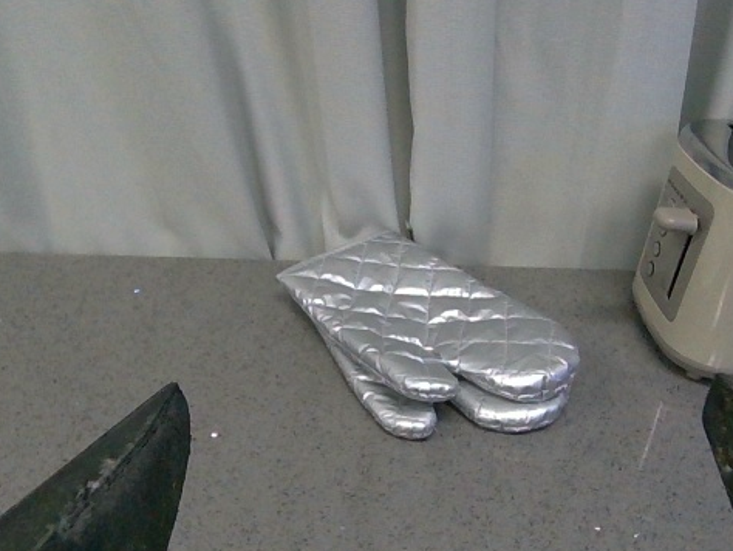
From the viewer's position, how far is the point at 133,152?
24.98 inches

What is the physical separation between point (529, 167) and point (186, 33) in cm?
35.4

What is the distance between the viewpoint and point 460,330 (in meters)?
0.528

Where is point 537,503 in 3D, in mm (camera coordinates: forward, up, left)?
(417, -157, -117)

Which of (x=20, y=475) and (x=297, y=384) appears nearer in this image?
(x=20, y=475)

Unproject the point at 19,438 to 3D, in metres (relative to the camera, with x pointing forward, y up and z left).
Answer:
(0.463, -0.122, 0.260)

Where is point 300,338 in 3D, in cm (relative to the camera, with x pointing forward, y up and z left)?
(57.6, -5.8, 6.1)

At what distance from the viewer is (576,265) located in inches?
27.04

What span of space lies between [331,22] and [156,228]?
0.975 feet

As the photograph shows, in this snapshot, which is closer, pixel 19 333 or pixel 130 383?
pixel 130 383

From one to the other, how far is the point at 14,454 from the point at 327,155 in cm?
37.0

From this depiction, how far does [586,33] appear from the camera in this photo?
21.78 inches

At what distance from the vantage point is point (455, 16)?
0.526 metres

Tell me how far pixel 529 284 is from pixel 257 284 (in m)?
0.290

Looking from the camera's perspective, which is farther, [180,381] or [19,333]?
[19,333]

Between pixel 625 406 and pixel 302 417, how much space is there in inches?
10.43

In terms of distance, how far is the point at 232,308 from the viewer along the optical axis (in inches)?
24.13

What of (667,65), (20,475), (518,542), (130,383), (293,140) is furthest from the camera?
(293,140)

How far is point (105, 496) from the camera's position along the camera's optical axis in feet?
0.241

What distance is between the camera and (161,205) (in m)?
0.666

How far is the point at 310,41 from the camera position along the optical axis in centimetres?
56.1

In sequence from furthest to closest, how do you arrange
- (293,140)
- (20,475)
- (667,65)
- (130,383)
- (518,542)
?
(293,140) → (667,65) → (130,383) → (20,475) → (518,542)

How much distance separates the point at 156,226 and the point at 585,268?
0.477 meters
